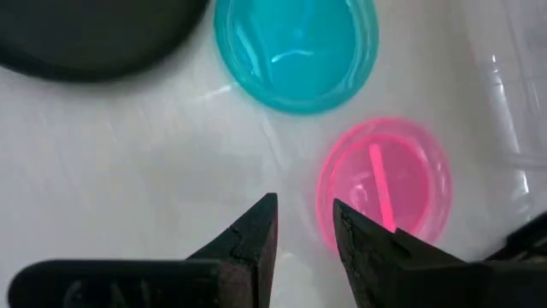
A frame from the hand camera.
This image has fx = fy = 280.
**Question:** Sharing only one half of the picture, left or right, which half would mostly leave out the black plate seen at (x=73, y=39)?
**Answer:** Right.

**Question:** To blur out the pink plate seen at (x=386, y=169) for privacy, which half of the image should I blur, left or right?
**Answer:** Right.

**Question:** Hooking the pink plate seen at (x=386, y=169) and towing it leftward across the picture would take it which way, toward the centre or away from the centre?
**Answer:** Toward the centre.

